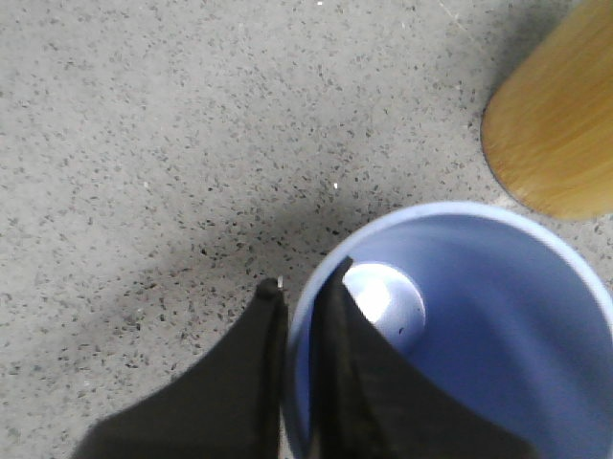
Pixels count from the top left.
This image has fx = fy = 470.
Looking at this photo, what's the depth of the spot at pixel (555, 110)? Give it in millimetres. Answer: 174 mm.
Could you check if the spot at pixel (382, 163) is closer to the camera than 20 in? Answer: Yes.
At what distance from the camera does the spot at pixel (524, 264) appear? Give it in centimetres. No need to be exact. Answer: 13 cm.
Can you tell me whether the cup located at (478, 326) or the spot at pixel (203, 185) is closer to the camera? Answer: The cup located at (478, 326).
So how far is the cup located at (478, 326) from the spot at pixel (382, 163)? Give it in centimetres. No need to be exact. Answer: 10 cm.
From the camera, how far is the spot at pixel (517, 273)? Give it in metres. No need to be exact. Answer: 0.13 m.
